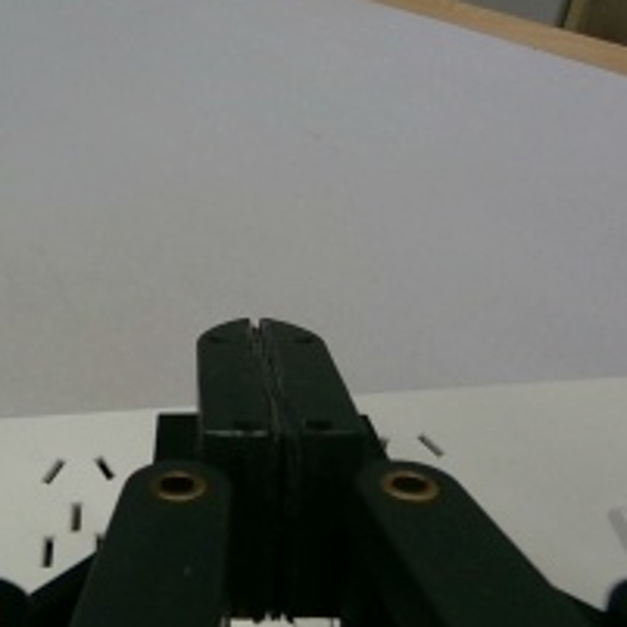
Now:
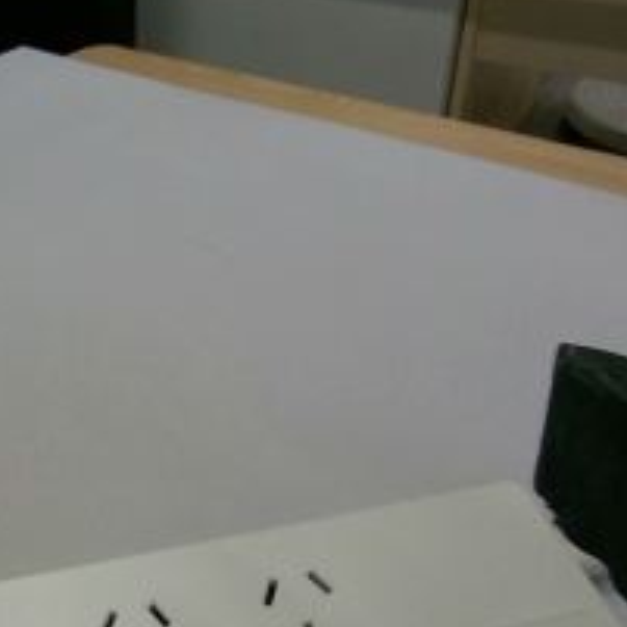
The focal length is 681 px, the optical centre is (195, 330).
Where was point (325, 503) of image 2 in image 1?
[429, 385]
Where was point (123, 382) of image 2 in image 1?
[225, 254]
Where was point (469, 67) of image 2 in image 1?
out of view
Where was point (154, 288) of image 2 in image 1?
[259, 170]
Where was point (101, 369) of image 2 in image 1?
[204, 240]
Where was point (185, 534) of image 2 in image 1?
hidden
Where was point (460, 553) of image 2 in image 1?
[577, 435]
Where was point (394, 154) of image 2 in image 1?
[518, 60]
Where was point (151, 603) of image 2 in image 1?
hidden
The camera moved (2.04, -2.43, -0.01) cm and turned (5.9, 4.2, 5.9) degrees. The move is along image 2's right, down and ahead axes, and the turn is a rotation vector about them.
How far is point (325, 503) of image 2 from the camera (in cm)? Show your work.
Match in image 1: (429, 385)
Lens distortion: small
Corrected for the turn = (429, 385) rotated by (-5.9, -4.2, -5.9) degrees = (385, 433)
Shift in y = 433 - 503 = -70 px
Pixels from centre = 433 - 330 = 103 px
Depth = (focal length * move down - pixels from centre * move ahead) / shift = (681 * (-2.43) - 103 * (-0.01)) / (-70) = (-1654.83 - (-1.03)) / (-70) = -1653.8 / (-70) = 23.6 cm
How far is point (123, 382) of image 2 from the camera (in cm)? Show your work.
Match in image 1: (225, 254)
Lens distortion: small
Corrected for the turn = (225, 254) rotated by (-5.9, -4.2, -5.9) degrees = (171, 324)
Shift in y = 324 - 382 = -58 px
Pixels from centre = 324 - 330 = -6 px
Depth = (focal length * move down - pixels from centre * move ahead) / shift = (681 * (-2.43) - (-6) * (-0.01)) / (-58) = (-1654.83 - 0.06) / (-58) = -1654.89 / (-58) = 28.5 cm
